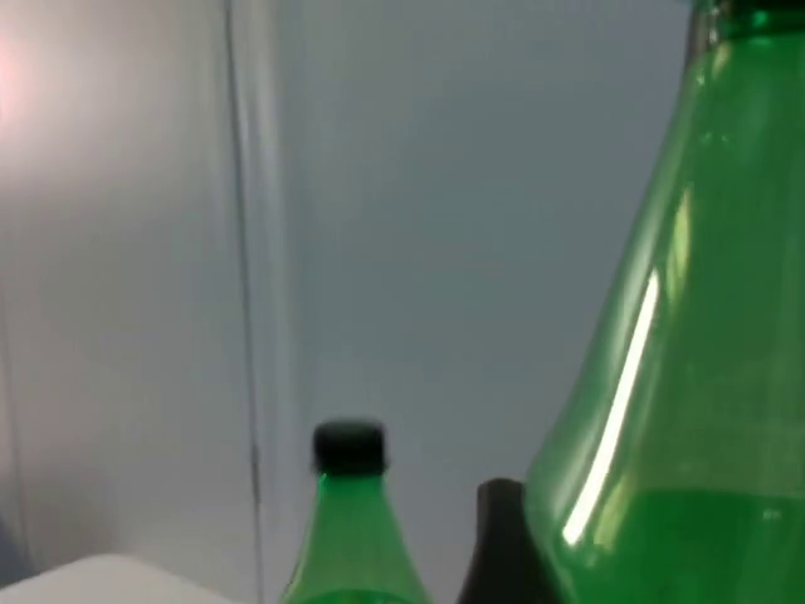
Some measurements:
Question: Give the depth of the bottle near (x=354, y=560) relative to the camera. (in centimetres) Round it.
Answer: ~30 cm

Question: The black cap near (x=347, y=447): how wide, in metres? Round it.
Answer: ~0.03 m

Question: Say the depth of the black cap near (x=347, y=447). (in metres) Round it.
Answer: ~0.29 m

